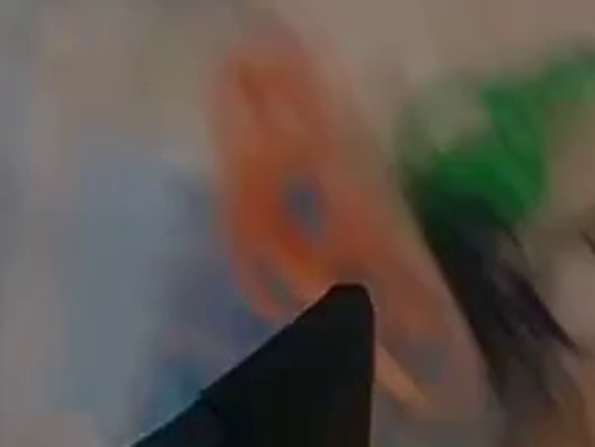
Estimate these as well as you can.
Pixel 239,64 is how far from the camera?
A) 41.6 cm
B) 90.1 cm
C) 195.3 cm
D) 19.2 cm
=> A
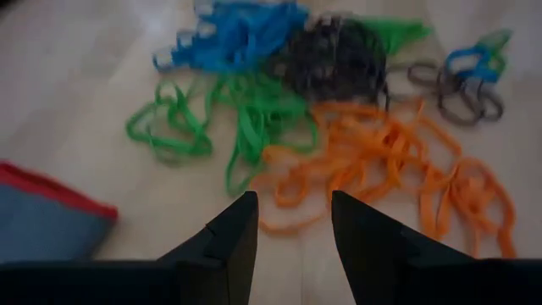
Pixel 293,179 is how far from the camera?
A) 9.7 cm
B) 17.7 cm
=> B
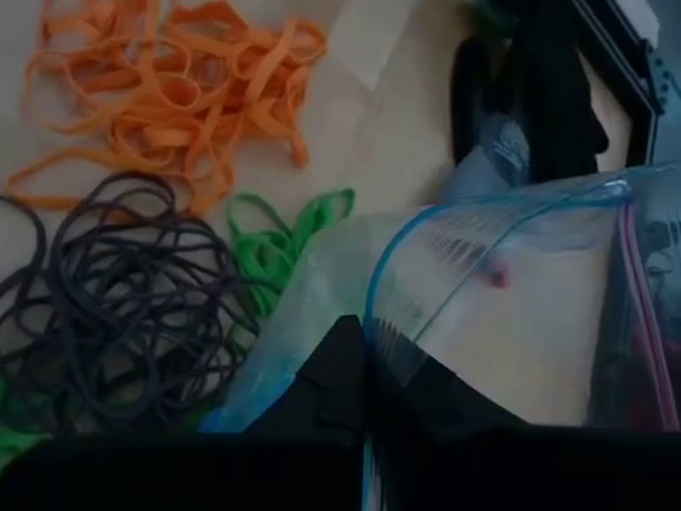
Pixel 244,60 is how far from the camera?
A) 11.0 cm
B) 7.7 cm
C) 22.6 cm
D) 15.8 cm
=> C
